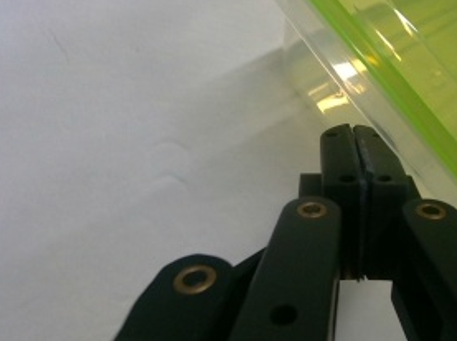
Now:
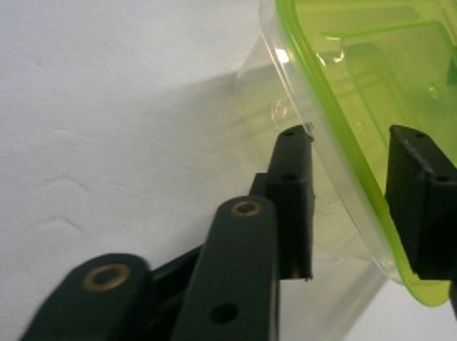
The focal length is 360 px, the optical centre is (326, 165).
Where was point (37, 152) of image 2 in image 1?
[144, 121]
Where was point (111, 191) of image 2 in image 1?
[208, 149]
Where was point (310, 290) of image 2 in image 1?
hidden
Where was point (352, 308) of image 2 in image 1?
out of view
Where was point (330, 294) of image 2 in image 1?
hidden
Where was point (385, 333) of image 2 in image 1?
out of view
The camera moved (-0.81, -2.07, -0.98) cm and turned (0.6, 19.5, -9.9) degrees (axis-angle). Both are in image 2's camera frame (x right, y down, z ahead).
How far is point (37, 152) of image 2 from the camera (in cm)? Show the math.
Match in image 1: (144, 121)
Lens distortion: small
Without the rotation = (144, 121) rotated by (-0.6, -19.5, 9.9) degrees = (-35, 61)
Shift in y = 61 - 152 = -91 px
Pixels from centre = 61 - 165 = -104 px
Depth = (focal length × move down - pixels from centre × move ahead) / shift = (360 × (-2.07) - (-104) × (-0.98)) / (-91) = (-745.2 - 101.92) / (-91) = -847.12 / (-91) = 9.3 cm
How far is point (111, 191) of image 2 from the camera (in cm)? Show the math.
Match in image 1: (208, 149)
Lens distortion: small
Without the rotation = (208, 149) rotated by (-0.6, -19.5, 9.9) degrees = (55, 114)
Shift in y = 114 - 191 = -77 px
Pixels from centre = 114 - 165 = -51 px
Depth = (focal length × move down - pixels from centre × move ahead) / shift = (360 × (-2.07) - (-51) × (-0.98)) / (-77) = (-745.2 - 49.98) / (-77) = -795.18 / (-77) = 10.3 cm
